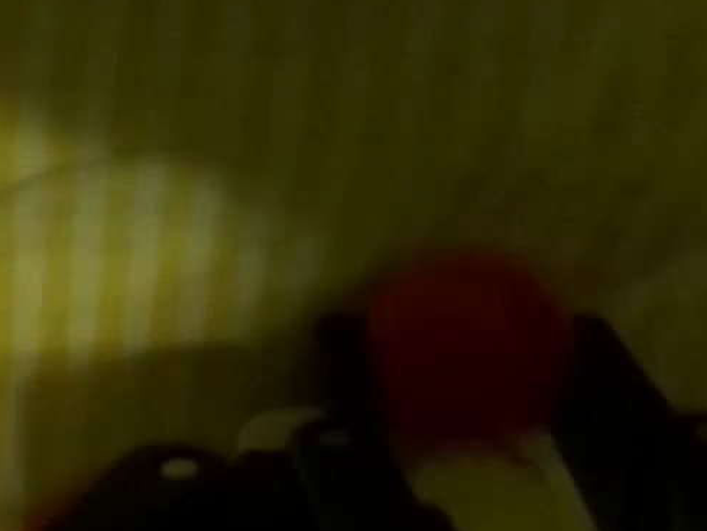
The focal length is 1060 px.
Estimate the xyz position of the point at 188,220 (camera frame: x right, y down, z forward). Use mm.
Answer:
(-23, -6, 146)

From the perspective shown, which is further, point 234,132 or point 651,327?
point 651,327

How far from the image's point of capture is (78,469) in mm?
160

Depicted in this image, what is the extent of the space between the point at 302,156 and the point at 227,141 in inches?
0.41

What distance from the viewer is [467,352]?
15.3cm

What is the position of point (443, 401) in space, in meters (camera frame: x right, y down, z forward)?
(0.013, 0.020, 0.154)

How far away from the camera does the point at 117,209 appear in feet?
0.47

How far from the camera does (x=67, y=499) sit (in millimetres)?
162

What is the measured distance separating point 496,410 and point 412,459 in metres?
0.02

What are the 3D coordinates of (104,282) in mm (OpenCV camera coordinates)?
(-35, 2, 149)

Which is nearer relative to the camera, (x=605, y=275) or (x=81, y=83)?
(x=81, y=83)

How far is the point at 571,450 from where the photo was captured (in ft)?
0.53

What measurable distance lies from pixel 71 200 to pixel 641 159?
0.258 ft

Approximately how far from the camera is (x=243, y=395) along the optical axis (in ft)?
0.52

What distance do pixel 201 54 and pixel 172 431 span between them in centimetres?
5.8

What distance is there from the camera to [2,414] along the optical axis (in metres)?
0.15

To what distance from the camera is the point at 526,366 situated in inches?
6.06

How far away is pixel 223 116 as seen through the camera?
0.14 meters
